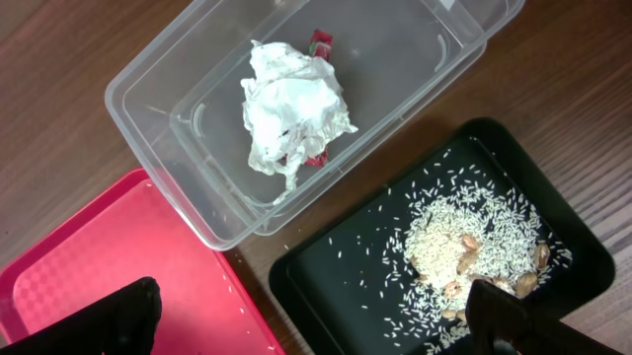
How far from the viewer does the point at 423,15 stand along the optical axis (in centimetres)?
34.1

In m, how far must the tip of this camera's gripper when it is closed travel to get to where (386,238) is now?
0.259

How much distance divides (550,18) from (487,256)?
253mm

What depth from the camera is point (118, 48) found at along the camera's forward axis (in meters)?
0.401

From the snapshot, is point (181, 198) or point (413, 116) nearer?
point (181, 198)

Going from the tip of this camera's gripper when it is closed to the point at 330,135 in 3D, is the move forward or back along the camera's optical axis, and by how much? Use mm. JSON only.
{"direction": "forward", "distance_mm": 238}

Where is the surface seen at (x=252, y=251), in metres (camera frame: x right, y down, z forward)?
(-0.069, 0.086, 0.364)

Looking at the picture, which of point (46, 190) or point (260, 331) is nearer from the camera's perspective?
point (260, 331)

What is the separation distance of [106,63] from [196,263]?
10.95 inches

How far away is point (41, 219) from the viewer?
40.9 cm

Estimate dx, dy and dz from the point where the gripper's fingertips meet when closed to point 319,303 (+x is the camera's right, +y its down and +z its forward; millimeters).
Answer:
(7, 104, 255)

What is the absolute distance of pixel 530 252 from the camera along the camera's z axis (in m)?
0.317

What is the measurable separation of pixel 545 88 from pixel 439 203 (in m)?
0.159

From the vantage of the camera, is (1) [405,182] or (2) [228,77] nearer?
(1) [405,182]

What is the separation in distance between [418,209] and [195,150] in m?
0.257

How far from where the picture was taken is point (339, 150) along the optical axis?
349mm

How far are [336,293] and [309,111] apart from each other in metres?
0.195

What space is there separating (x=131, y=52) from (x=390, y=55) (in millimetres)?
316

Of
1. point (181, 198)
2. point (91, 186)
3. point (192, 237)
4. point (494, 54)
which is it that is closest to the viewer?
point (181, 198)

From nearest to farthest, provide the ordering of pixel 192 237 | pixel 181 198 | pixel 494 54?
1. pixel 181 198
2. pixel 494 54
3. pixel 192 237

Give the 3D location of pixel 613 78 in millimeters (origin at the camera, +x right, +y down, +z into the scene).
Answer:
(297, -97, 314)

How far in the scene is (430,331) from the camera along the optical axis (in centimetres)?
33.0

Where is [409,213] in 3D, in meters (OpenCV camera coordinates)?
(0.101, 0.039, 0.337)

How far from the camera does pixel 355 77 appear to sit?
1.152 feet

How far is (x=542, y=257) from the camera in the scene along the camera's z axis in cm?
31.5

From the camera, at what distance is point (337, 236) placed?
348 millimetres

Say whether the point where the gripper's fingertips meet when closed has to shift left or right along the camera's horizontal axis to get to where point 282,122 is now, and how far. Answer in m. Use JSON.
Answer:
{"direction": "left", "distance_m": 0.029}
